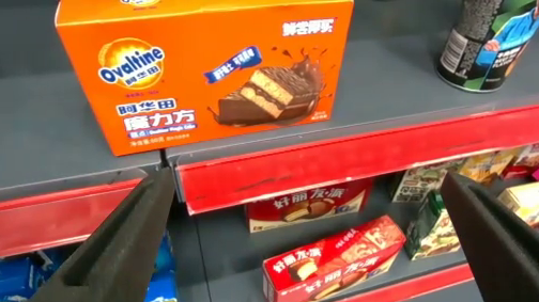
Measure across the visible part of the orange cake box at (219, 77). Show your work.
True span ≈ 18.0 cm
Edge pixels: (78, 77), (338, 77)
Span in the image = 338 − 78 = 260 px
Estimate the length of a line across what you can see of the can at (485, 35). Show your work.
True span ≈ 6.5 cm
Edge pixels: (457, 24), (522, 51)
Span in the image = √((522 − 457)² + (51 − 24)²) = 70 px
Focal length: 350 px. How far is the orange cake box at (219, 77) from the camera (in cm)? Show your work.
Distance from the camera = focal length × true span ÷ span in the image = 350 × 18.0 ÷ 260 = 24.2 cm
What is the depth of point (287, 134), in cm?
29.1
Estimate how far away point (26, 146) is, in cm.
27.1
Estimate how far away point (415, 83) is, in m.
0.346
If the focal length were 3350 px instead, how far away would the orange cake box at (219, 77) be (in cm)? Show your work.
Distance from the camera = focal length × true span ÷ span in the image = 3350 × 18.0 ÷ 260 = 231.9 cm
